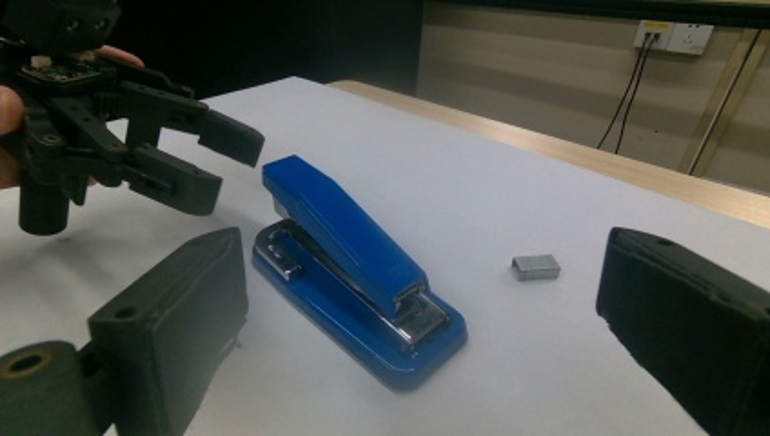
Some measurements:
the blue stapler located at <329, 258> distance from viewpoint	20.7 cm
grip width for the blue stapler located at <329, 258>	5.8 cm
